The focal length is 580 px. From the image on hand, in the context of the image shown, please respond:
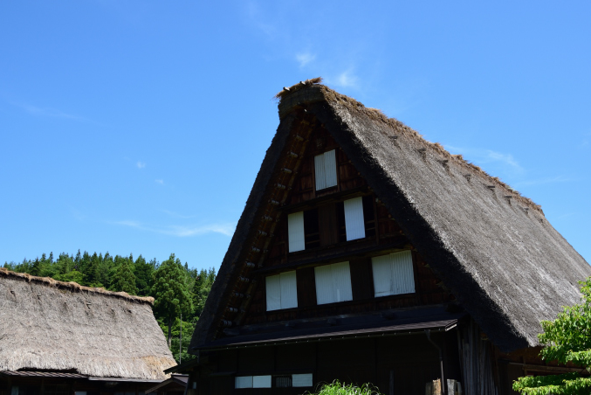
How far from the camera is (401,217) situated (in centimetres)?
1580

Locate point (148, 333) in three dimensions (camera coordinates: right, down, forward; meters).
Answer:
(-9.35, 8.69, 37.29)

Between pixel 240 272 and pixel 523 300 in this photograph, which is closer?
pixel 523 300

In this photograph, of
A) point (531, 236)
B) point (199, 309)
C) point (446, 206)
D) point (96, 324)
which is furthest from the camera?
point (199, 309)

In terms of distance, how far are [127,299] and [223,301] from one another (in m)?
21.6

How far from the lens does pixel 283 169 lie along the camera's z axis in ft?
64.0

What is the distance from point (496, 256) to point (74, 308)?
25966 millimetres

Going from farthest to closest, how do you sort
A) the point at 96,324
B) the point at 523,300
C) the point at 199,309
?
the point at 199,309
the point at 96,324
the point at 523,300

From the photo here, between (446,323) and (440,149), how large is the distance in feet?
37.0

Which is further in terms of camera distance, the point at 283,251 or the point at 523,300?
the point at 283,251

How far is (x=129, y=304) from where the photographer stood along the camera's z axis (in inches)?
1521

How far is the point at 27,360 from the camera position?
27.3 metres

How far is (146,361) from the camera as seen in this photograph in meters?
33.9

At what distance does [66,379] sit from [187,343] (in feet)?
118

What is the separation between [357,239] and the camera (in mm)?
17540

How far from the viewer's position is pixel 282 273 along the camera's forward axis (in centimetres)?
1916

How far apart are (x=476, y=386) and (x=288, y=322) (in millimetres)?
6428

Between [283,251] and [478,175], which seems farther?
[478,175]

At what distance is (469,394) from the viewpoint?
13.9 meters

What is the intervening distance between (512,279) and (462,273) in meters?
2.35

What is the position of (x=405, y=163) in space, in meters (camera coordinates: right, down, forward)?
(3.51, -1.07, 18.27)

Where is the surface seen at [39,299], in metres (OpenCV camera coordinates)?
(-14.06, 5.61, 32.33)

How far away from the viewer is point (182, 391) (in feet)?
105
